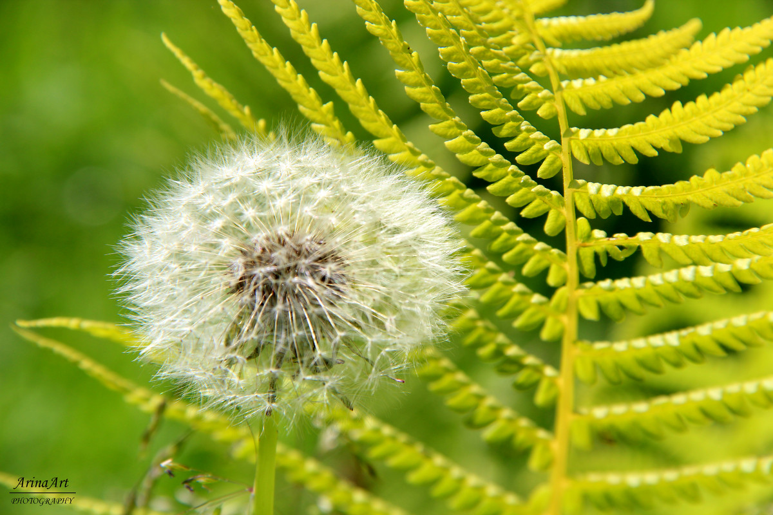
How far into the scene is the white dandelion puff at (287, 274), counting from the camera? Round it.
Answer:
10 centimetres.
depth of the surface at (310, 155)
Round it.
Answer:
11 centimetres.
How far do you reckon the surface at (310, 155) is from the white dandelion puff at (287, 274)? Round it.
Answer:
2 centimetres.
Give me the range from the camera to the surface at (422, 276). Round it.
Answer:
11 centimetres.
